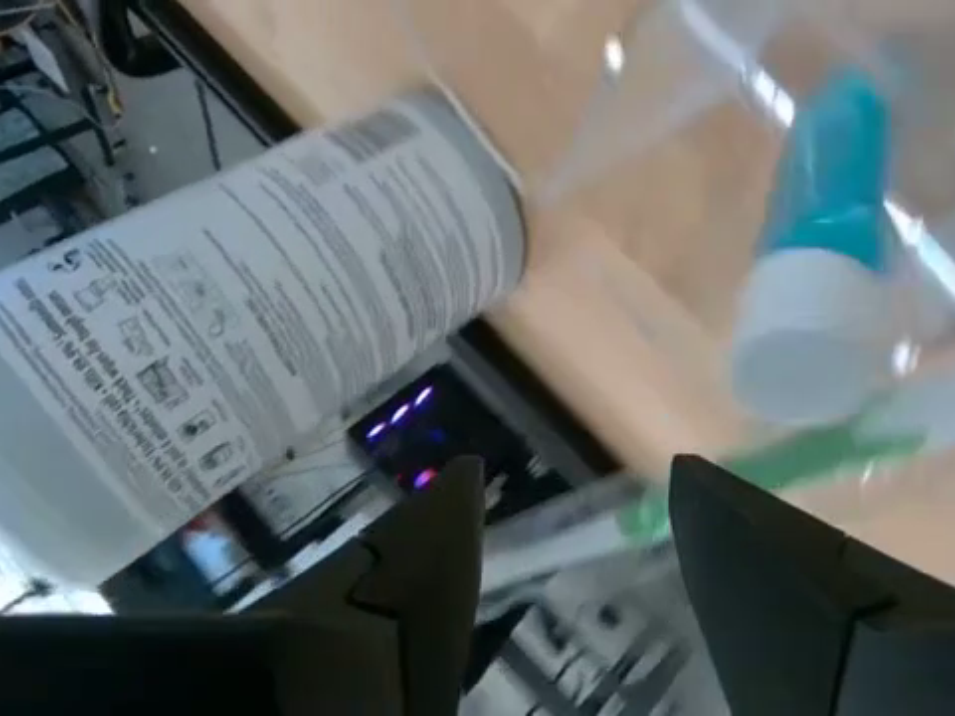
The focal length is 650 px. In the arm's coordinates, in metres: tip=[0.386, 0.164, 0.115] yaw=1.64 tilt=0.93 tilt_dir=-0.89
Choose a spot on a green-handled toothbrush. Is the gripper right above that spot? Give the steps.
Green-handled toothbrush: at (806, 462)
Spot straight below the gripper: (894, 210)
Offset right in the picture ≈ 0.025 m (measured parallel to the ground, though from here the point appears left of the landing spot)
Offset up in the picture ≈ -0.007 m
Picture right, in the arm's axes = (cos(yaw), sin(yaw)) = (cos(1.64), sin(1.64)) = (-0.069, 0.998)
Picture up, in the arm's axes = (-sin(yaw), cos(yaw)) = (-0.998, -0.069)
Move = offset right * picture right + offset up * picture up = 0.025 * (-0.069, 0.998) + (-0.007) * (-0.998, -0.069) = (0.005, 0.025) m
New position = tip + move = (0.386, 0.164) + (0.005, 0.025) = (0.391, 0.189) m
Distance to move = sqrt(0.005^2 + 0.025^2) = 0.025 m
Lined up (within 0.02 m)? 0.025 >= 0.02, so no
